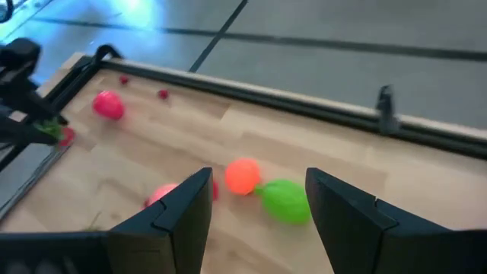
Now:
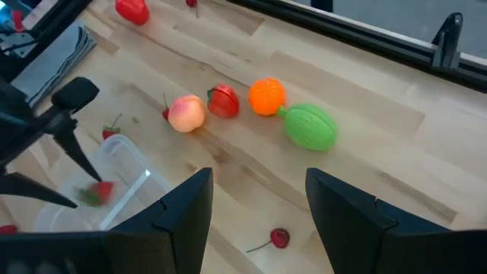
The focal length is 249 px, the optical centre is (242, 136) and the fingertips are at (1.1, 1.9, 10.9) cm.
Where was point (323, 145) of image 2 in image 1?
[302, 219]
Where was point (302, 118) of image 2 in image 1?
[278, 194]
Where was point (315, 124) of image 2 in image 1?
[290, 199]
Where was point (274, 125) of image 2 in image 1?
[253, 204]
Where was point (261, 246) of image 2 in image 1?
out of view
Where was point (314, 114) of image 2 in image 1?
[288, 189]
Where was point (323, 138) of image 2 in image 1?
[300, 212]
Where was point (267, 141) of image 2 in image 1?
[249, 222]
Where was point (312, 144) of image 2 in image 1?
[291, 219]
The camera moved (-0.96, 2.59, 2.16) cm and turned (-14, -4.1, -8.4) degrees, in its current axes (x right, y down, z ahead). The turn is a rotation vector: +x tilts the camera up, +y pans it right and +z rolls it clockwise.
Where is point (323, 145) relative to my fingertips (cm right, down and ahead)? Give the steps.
Same point in image 1: (302, 219)
Lens distortion: small
Without the rotation = (302, 219) rotated by (14, 4.1, 8.4) degrees = (309, 165)
Disparity in y = 165 - 145 = 20 px
Pixels from centre = 165 - 136 = 29 px
Depth = (focal length * move down - pixels from centre * move ahead) / disparity = (249 * 2.59 - 29 * 2.16) / 20 = (644.91 - 62.64) / 20 = 582.27 / 20 = 29.1 cm
Right of the camera = (x - centre x) * depth / focal length = (323 - 242) * 29.1 / 249 = 9.5 cm
Down from the camera = (y - centre y) * depth / focal length = (145 - 136) * 29.1 / 249 = 1.1 cm
Offset = (right, down, depth) - fingertips = (9.5, 1.1, 29.1) - (1.1, 1.9, 10.9) = (8.4, -0.8, 18.2) cm
Would the fingertips close on that exact spot? no
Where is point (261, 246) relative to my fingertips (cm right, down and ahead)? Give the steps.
Same point in image 1: out of view, so can't triangulate
Depth ≈ 29.5 cm
Right of the camera ≈ 2.2 cm
Down from the camera ≈ 13.2 cm
Offset = (right, down, depth) - fingertips = (2.2, 13.2, 29.5) - (1.1, 1.9, 10.9) = (1.1, 11.3, 18.6) cm
Would the fingertips close on that exact spot? no
